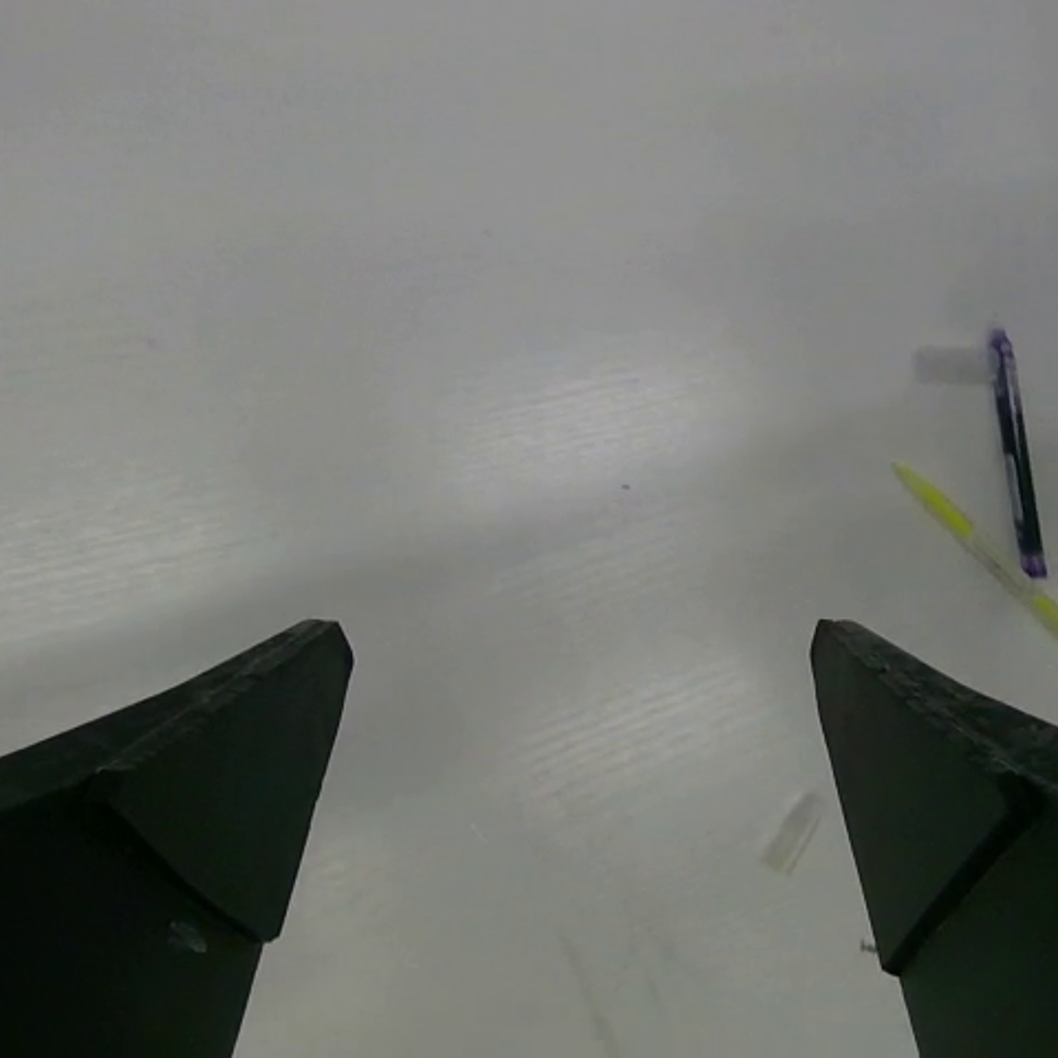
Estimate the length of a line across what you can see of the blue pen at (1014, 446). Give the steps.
Actual span ≈ 11.4 cm
Edge pixels: (996, 329), (1035, 575)
Apparent span = √((1035 - 996)² + (575 - 329)²) = 249 px
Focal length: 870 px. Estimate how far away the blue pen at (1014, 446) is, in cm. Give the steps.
Distance = focal length · actual span / apparent span = 870 · 11.4 / 249 = 39.8 cm
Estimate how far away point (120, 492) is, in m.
0.264
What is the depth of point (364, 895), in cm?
28.7
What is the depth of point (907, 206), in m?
0.379
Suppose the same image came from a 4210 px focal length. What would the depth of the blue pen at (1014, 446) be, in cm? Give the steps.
Distance = focal length · actual span / apparent span = 4210 · 11.4 / 249 = 192.7 cm
